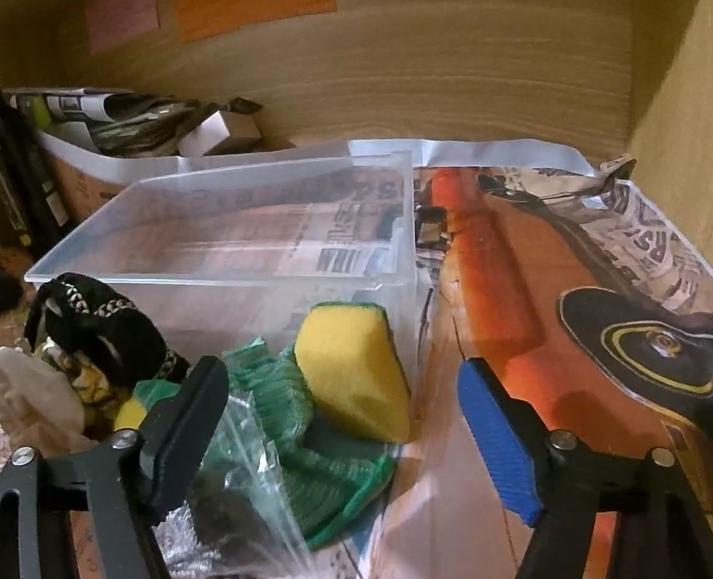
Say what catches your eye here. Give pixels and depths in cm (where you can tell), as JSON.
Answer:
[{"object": "clear plastic bag", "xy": [242, 488]}, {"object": "yellow sponge", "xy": [352, 372], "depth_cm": 14.0}, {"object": "green knitted cloth", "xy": [316, 487], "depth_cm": 12.9}, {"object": "clear plastic bin", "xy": [205, 256]}, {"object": "black patterned band", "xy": [107, 317]}, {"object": "dark bottle", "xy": [10, 158]}]

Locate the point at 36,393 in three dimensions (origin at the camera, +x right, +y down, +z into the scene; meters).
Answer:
(-0.154, 0.054, 0.129)

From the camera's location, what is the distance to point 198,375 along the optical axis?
9.4 cm

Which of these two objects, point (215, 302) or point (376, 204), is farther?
point (376, 204)

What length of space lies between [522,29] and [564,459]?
37.7 cm

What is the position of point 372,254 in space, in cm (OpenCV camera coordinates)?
(1.2, -2.7, 29.6)

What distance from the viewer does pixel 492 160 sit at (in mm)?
373

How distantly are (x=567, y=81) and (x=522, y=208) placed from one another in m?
0.146

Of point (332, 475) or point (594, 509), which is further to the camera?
point (332, 475)

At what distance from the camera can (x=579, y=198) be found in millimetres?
355

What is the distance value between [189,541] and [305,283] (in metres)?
0.112

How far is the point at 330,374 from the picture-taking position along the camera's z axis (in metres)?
0.142

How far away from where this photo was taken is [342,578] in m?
0.113

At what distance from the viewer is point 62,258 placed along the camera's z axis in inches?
8.54

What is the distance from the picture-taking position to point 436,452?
157 millimetres

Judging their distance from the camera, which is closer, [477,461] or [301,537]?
[301,537]

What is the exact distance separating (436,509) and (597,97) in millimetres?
392

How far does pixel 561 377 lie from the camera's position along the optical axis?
0.180 metres
